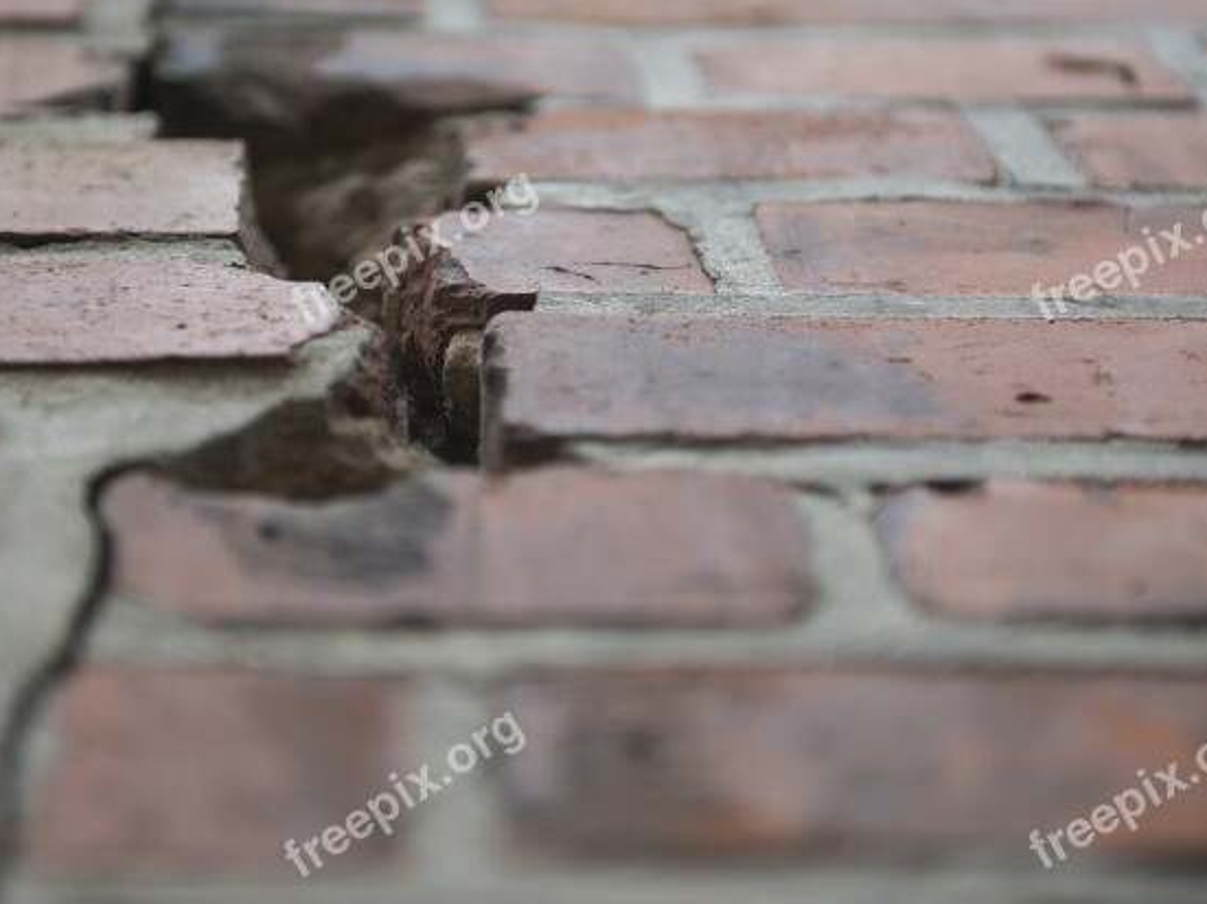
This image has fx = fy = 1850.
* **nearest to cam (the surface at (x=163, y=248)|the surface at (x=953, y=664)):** The surface at (x=953, y=664)
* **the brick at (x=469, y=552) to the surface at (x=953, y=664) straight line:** 144 millimetres
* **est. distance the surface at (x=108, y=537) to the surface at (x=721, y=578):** 184 millimetres
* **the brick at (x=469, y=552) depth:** 555 millimetres
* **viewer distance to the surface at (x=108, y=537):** 557 millimetres
